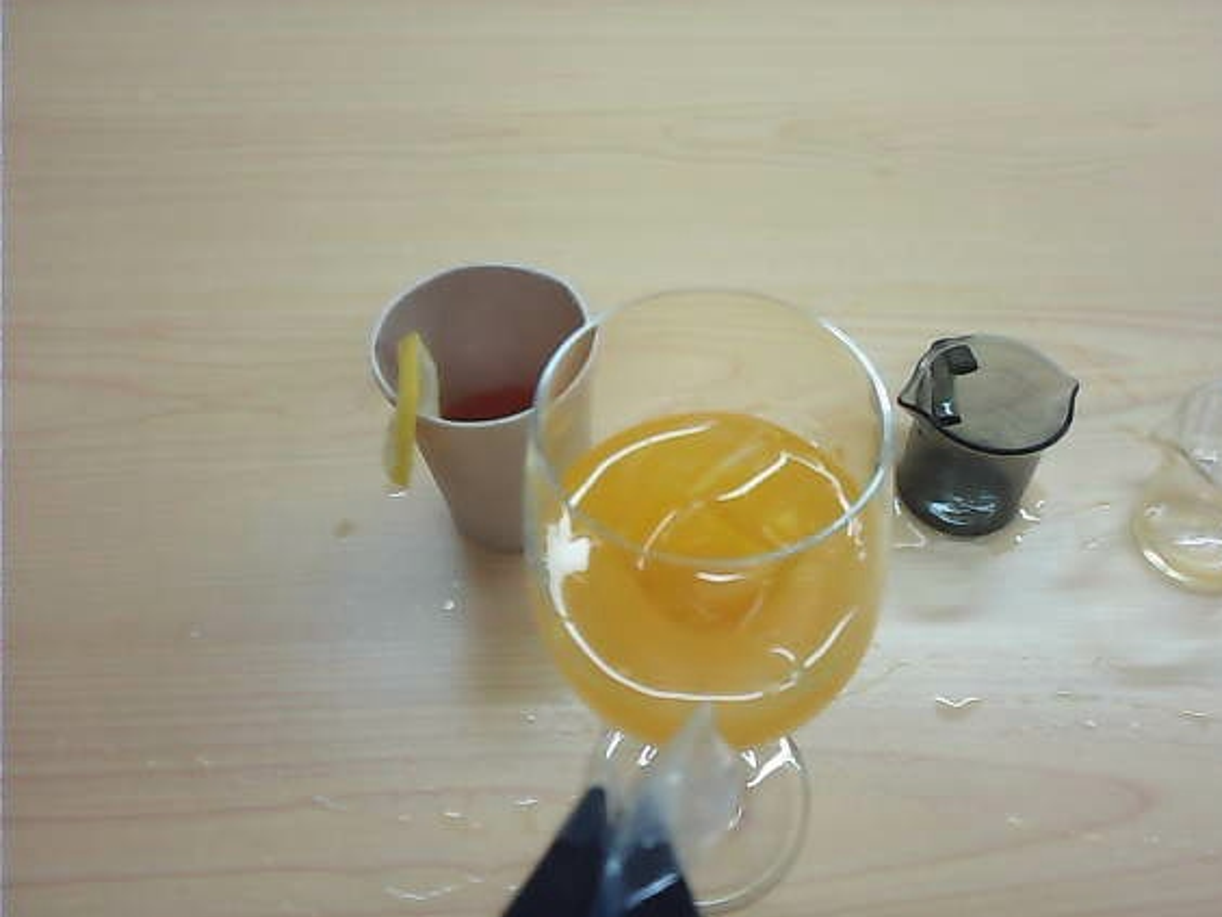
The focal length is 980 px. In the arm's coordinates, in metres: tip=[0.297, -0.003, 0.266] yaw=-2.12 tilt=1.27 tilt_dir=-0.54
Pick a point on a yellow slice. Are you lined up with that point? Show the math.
Yellow slice: pixel (406, 406)
Going straight down, the gripper lands: below the image
Gap right in the image ≈ -0.088 m
Gap up in the image ≈ 0.175 m
Image right, in the arm's axes = (cos(yaw), sin(yaw)) = (cos(-2.12), sin(-2.12)) = (-0.522, -0.853)
Image up, in the arm's axes = (-sin(yaw), cos(yaw)) = (0.853, -0.522)
Move = gap right × image right + gap up × image up = -0.088 × (-0.522, -0.853) + 0.175 × (0.853, -0.522) = (0.195, -0.016) m
Goal = tip + move = (0.297, -0.003) + (0.195, -0.016) = (0.492, -0.019) m
Length of the move = √(0.195² + (-0.016)²) = 0.196 m
Lined up (within 0.02 m)? 0.196 ≥ 0.02, so no
